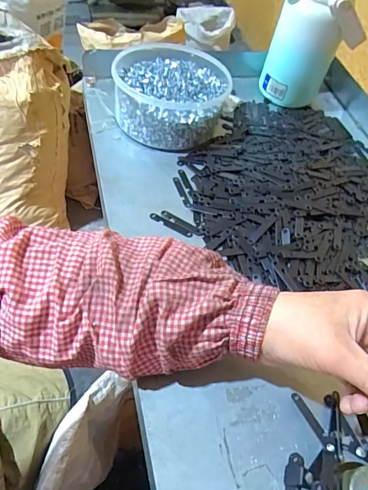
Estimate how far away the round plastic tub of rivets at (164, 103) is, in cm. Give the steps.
Endpoints: (114, 92), (232, 92)
Actual size ≈ 15.9 cm
Apparent size = 232 - 114 = 118 px
Focal length ≈ 390 px
Distance from the camera = focal length × actual size / apparent size = 390 × 15.9 / 118 = 52.6 cm
